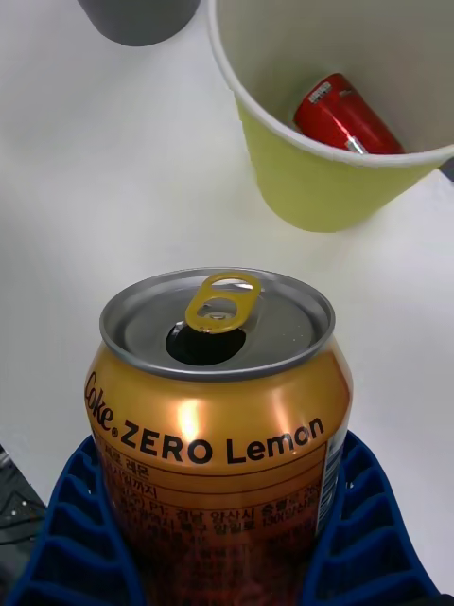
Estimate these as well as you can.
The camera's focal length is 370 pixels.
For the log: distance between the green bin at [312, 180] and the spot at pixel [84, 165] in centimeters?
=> 33.3
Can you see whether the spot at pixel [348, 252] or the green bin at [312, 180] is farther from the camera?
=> spot at pixel [348, 252]
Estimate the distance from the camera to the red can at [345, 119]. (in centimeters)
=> 36.9
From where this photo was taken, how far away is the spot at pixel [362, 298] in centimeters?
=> 41.8
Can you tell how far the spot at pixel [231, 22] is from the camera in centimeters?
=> 24.9
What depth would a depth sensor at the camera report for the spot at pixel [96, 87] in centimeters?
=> 47.8
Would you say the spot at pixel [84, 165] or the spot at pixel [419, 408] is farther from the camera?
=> spot at pixel [84, 165]
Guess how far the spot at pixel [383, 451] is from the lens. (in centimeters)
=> 40.2
